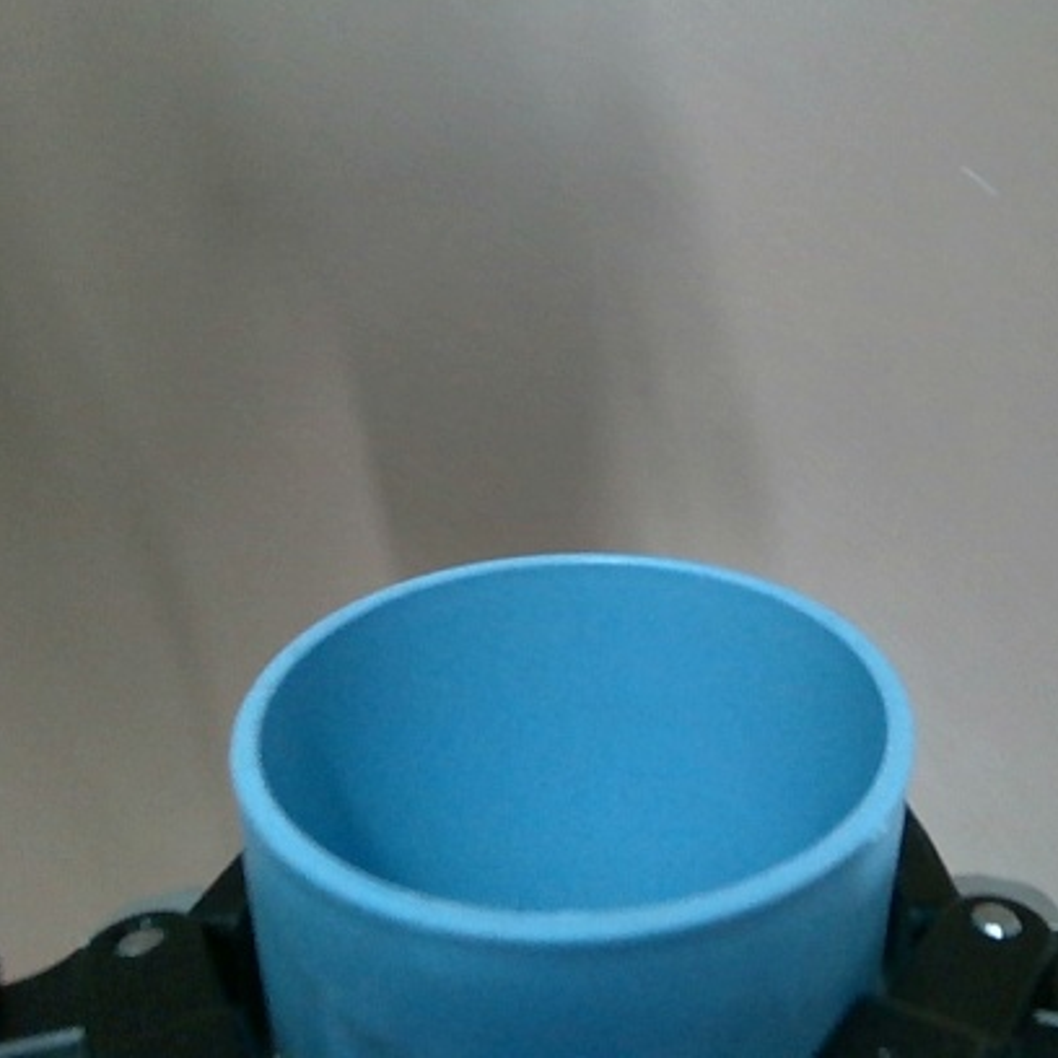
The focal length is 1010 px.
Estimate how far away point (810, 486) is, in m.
0.29
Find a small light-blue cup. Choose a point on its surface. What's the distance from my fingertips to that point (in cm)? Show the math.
Where the fingertips would meet: pixel (599, 805), depth ≈ 16.4 cm
Small light-blue cup: pixel (574, 805), depth ≈ 15.7 cm
Ahead = object depth - fingertip depth = 15.7 - 16.4 = -0.7 cm
Right of the fingertips ≈ -0.3 cm
Down from the fingertips ≈ -0.2 cm
Total distance = sqrt(ahead^2 + right^2 + down^2) = sqrt((-0.7)^2 + (-0.3)^2 + (-0.2)^2) = 0.8 cm
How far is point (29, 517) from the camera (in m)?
0.30
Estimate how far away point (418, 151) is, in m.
0.29
